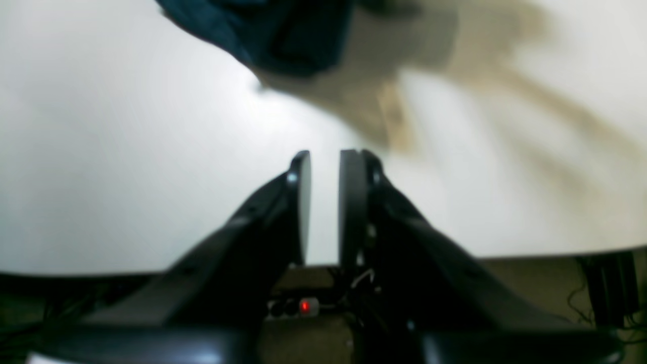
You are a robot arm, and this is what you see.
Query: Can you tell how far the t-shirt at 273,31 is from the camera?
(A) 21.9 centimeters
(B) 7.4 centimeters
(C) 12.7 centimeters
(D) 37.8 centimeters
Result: A
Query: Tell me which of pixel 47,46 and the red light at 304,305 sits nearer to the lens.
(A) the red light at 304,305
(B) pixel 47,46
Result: B
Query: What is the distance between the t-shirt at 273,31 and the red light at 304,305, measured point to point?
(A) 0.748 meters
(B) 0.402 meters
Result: A
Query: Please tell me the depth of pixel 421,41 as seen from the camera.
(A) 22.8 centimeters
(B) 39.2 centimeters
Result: A
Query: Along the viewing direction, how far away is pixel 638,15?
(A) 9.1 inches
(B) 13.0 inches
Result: A
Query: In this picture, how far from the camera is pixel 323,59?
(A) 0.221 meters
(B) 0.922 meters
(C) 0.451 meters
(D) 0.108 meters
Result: A
